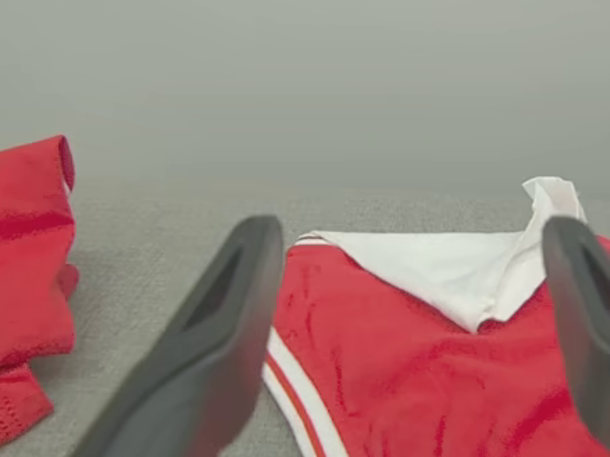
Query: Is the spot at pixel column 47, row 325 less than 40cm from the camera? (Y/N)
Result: Y
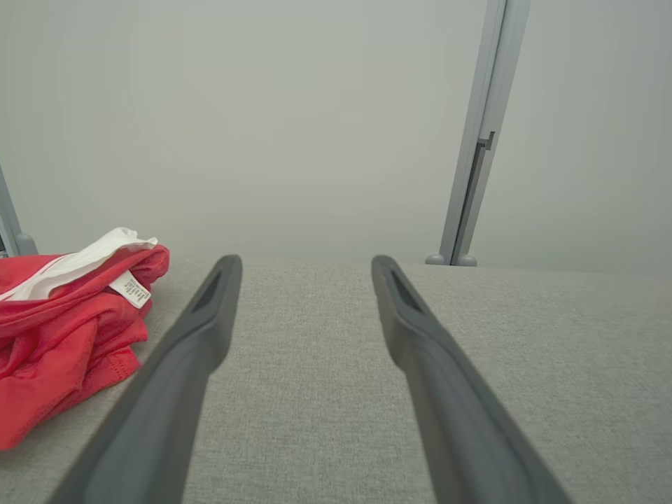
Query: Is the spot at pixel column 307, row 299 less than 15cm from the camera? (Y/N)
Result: N
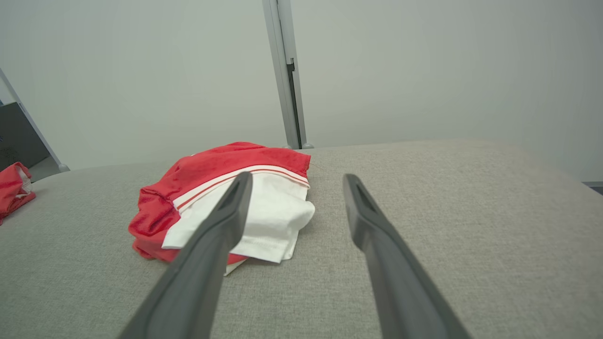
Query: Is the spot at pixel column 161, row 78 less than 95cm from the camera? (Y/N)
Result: Y
